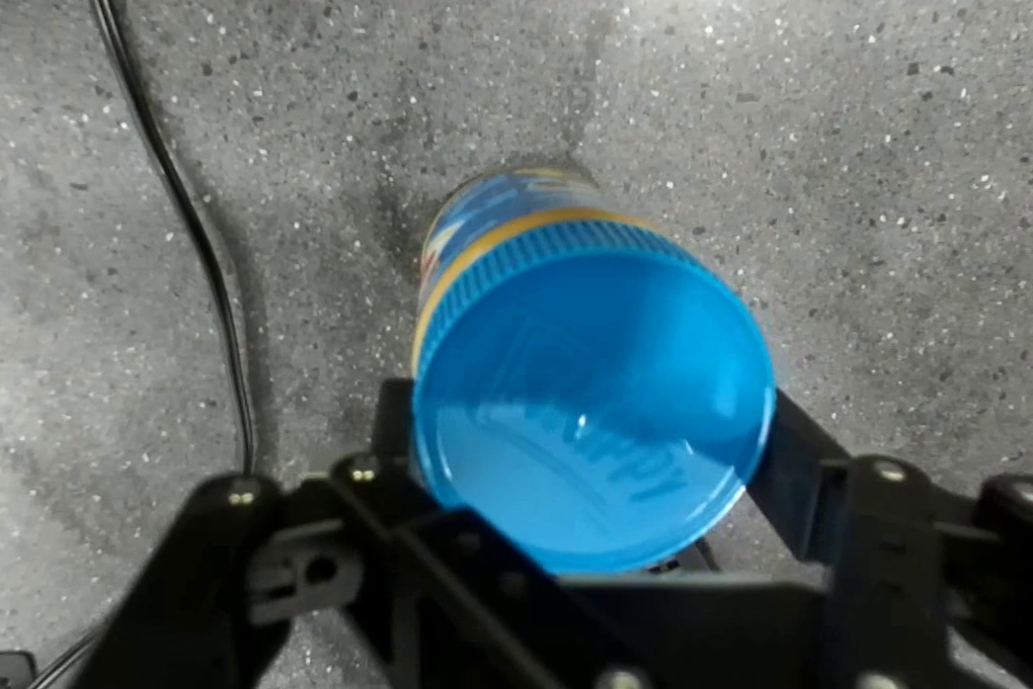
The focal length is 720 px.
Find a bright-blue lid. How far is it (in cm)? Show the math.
Position in the image: (593, 400)
Edges: (442, 299), (742, 491)
Apparent size = sqrt((742 - 442)^2 + (491 - 299)^2) = 356 px
Actual size: about 7.4 cm
Depth = focal length * actual size / apparent size = 720 * 7.4 / 356 = 15.0 cm
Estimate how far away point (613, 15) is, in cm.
23.8
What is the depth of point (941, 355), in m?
0.275
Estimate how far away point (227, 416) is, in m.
0.284
